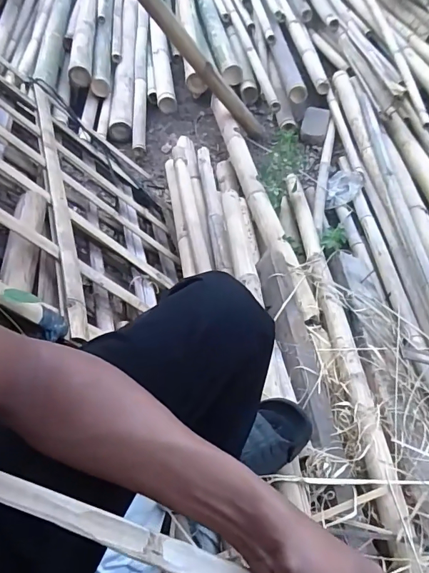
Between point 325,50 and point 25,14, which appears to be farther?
point 25,14

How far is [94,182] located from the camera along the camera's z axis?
1164 millimetres

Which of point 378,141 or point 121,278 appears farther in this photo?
point 378,141

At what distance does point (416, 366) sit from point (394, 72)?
4.190 feet

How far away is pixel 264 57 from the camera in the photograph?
2.045 metres

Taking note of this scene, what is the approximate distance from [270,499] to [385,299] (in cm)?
92.7

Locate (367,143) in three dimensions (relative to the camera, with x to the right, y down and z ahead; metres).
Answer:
(0.558, -0.515, 1.514)

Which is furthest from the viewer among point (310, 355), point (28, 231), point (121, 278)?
point (121, 278)

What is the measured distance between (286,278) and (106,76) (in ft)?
4.349

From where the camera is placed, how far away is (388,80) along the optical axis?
61.13 inches

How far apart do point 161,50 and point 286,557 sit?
2140 mm

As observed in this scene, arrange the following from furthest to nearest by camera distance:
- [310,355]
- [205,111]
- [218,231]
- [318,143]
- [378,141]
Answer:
[205,111] > [318,143] > [378,141] > [218,231] > [310,355]

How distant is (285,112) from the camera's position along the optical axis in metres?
1.740

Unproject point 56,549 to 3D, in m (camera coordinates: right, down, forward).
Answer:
(-0.134, 0.225, 0.371)

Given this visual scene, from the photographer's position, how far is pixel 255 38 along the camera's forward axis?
208.5 cm

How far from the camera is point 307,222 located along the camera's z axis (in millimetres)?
1274

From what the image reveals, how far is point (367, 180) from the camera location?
1428 mm

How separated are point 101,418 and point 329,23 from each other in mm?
2244

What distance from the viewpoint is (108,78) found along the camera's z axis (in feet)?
6.031

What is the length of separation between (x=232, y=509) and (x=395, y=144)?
1.611 m

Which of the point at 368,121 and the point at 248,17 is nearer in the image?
the point at 368,121

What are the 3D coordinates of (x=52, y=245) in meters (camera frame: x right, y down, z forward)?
(-0.281, -0.071, 0.776)

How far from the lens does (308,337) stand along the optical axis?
0.934 metres
